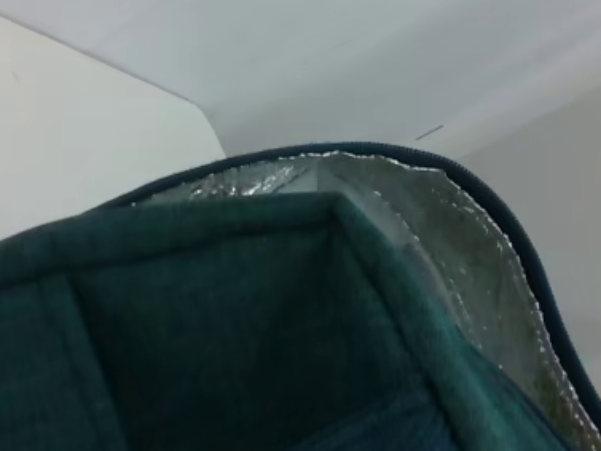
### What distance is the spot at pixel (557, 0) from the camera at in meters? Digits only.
0.967

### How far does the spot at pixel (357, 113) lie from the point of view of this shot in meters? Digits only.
1.054

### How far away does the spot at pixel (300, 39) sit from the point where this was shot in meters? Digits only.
0.786

